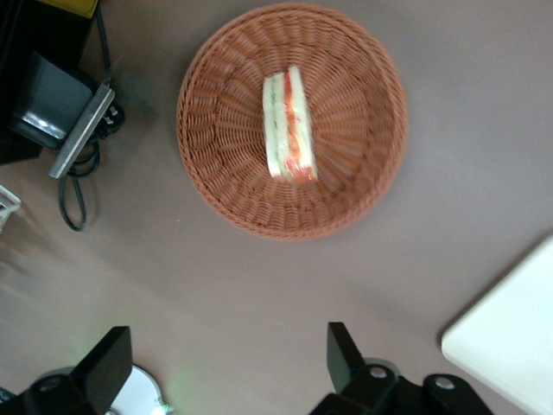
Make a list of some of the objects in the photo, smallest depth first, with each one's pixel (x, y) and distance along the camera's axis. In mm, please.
- wrapped sandwich: [289, 152], 371 mm
- brown wicker basket: [354, 92], 443 mm
- white rectangular board: [505, 341], 539 mm
- white round object: [140, 394], 640 mm

